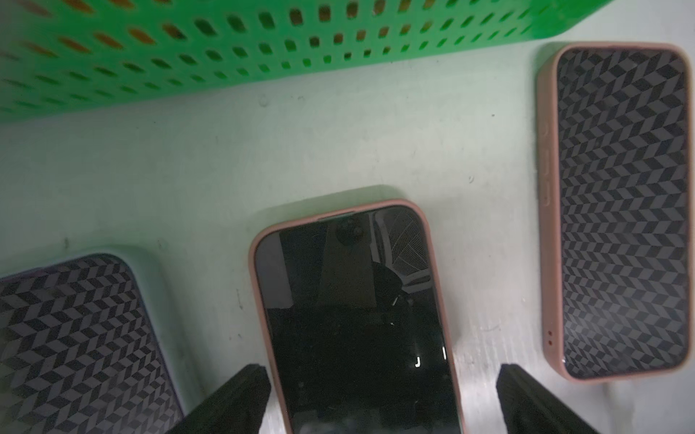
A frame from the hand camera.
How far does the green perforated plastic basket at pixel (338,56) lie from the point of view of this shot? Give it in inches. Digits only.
4
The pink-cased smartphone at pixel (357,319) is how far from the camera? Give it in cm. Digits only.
10
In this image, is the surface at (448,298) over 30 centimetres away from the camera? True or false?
false
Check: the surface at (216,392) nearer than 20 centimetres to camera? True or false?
true
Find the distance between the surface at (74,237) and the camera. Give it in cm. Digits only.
10
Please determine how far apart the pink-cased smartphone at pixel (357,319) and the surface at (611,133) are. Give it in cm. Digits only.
14
